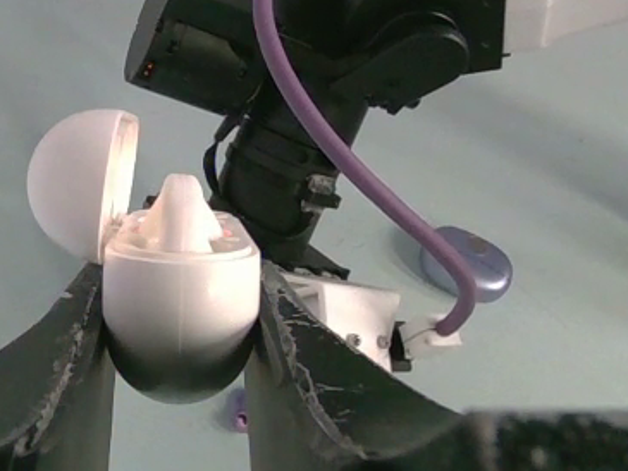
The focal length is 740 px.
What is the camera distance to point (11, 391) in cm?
8.0

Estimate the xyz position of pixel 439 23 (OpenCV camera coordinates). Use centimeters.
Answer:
(4.8, -8.3, 29.4)

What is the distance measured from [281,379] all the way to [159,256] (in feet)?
0.080

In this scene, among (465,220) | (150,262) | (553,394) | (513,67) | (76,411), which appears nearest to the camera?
(76,411)

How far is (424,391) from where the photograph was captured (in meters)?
0.498

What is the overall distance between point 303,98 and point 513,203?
0.356 meters

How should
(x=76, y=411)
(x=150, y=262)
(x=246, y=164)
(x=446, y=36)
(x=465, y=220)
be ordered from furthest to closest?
(x=465, y=220) > (x=246, y=164) > (x=446, y=36) > (x=150, y=262) > (x=76, y=411)

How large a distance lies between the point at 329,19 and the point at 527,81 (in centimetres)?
43.2

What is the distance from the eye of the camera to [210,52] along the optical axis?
0.315 m

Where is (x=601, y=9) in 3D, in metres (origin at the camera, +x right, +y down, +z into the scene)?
(0.112, -0.091, 0.309)

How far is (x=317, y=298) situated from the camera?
324mm

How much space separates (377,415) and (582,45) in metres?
0.760

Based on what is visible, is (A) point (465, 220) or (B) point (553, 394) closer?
(B) point (553, 394)

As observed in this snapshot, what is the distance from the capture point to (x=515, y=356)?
0.534 meters

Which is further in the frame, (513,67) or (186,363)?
(513,67)

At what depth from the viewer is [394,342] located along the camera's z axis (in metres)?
0.342

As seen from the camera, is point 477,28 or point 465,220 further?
point 465,220

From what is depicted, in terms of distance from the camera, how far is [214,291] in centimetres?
10.3

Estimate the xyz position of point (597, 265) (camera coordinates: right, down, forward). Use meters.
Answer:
(0.211, 0.021, 0.604)

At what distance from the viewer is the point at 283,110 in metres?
0.343

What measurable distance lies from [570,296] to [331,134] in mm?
338

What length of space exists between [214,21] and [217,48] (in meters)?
0.014

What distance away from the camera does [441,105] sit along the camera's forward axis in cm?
65.7
